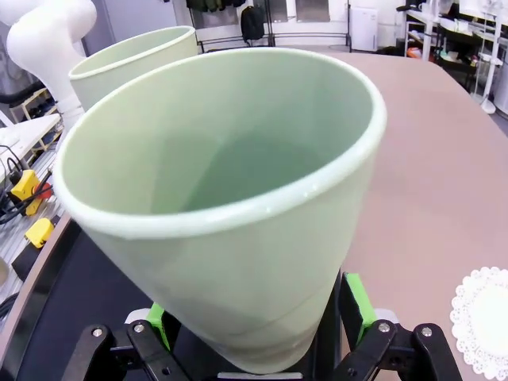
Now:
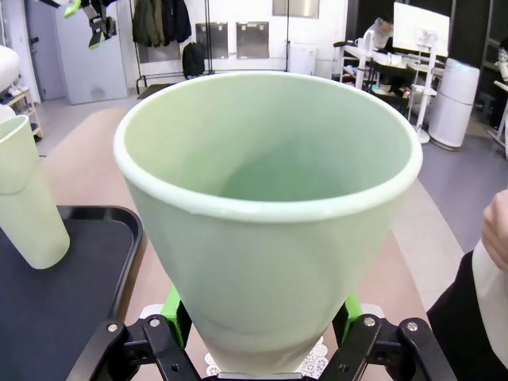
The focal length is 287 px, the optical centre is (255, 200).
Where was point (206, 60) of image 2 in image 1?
[266, 24]
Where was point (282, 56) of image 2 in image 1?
[343, 20]
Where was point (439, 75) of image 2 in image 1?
[504, 45]
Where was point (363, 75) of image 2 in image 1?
[430, 40]
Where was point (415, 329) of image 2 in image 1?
on the gripper
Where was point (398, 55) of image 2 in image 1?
[464, 22]
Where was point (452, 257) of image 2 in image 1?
out of view
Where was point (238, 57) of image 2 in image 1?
[298, 21]
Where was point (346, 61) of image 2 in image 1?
[411, 26]
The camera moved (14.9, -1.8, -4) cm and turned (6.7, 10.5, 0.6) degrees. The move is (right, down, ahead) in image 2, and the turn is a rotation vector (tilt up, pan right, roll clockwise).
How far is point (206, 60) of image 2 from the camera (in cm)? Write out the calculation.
Same point in image 1: (266, 24)
Lens distortion: too large to triangulate
Estimated depth ≈ 349.3 cm
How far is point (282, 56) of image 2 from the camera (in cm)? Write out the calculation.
Same point in image 1: (343, 20)
Lens distortion: too large to triangulate
Estimated depth ≈ 347.0 cm
